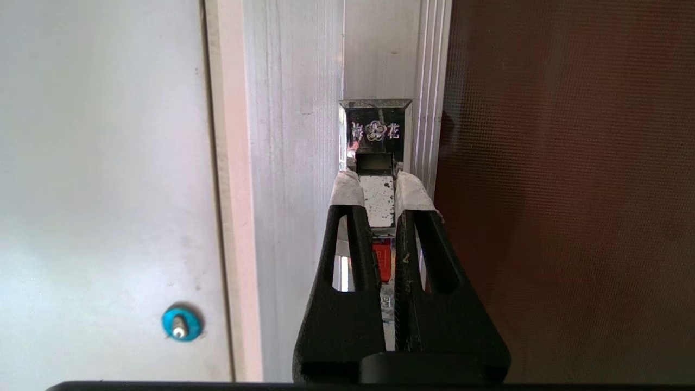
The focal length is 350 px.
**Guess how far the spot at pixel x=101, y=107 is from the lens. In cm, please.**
35.4 cm

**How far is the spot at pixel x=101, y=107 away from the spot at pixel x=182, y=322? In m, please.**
0.253 m

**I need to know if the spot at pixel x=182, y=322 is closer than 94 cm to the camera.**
yes

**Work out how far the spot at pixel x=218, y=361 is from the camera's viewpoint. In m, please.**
0.433 m

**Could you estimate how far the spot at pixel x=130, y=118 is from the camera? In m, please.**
0.356 m

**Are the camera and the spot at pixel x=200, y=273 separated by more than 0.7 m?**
no

